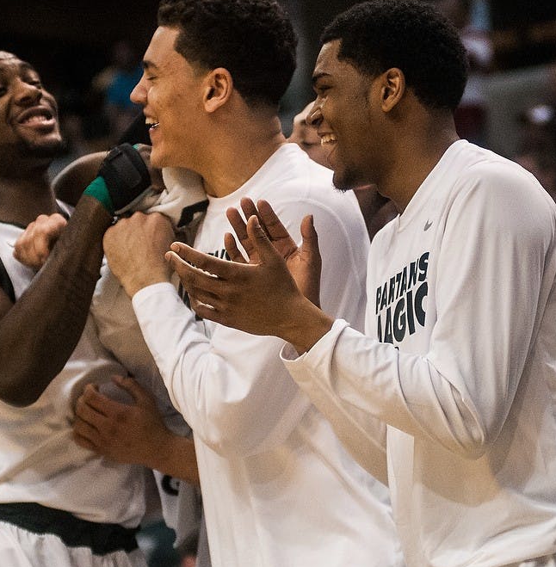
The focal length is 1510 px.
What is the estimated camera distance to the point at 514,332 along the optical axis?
2.63 meters

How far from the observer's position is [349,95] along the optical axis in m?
2.99

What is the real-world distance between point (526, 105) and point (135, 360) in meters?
9.09

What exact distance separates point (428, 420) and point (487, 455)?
172 mm

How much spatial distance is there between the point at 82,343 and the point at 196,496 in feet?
1.66

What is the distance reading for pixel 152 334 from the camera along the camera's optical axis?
3.28 meters

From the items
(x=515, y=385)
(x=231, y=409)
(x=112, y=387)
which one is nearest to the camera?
(x=515, y=385)

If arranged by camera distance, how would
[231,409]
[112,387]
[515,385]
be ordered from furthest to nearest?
1. [112,387]
2. [231,409]
3. [515,385]

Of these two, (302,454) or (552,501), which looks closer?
(552,501)

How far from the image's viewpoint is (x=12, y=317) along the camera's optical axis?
3.52 m

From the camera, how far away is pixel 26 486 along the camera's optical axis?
3.69 metres

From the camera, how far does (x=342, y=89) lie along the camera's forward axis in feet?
9.83

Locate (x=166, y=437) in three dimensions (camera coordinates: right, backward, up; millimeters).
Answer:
(-274, -3691, -379)

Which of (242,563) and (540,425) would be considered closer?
(540,425)

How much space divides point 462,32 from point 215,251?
843 cm

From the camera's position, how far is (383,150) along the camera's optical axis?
2.97m

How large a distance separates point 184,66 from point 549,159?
6996 millimetres

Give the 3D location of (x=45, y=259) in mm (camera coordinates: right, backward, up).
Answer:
(-572, -3690, 59)

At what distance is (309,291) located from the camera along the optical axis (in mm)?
2900

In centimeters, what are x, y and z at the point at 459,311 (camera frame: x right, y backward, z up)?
(32, -264, -5)

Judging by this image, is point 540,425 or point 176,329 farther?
point 176,329

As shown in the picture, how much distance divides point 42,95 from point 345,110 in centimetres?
128

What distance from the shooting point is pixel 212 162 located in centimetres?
358
